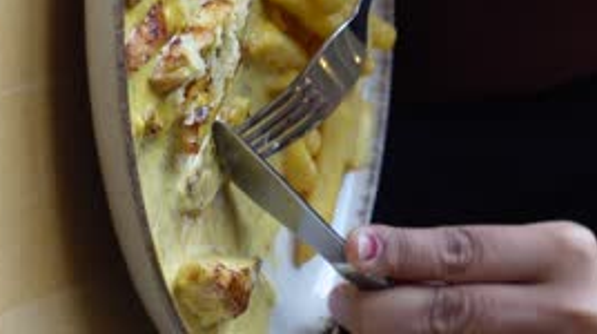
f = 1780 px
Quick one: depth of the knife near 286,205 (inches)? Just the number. 28.2
